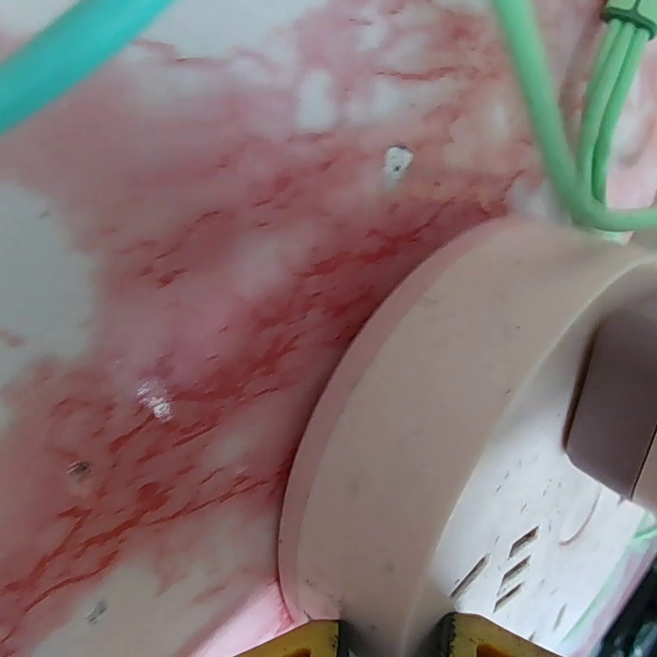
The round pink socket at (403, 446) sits 3.3 cm from the gripper's fingertips.
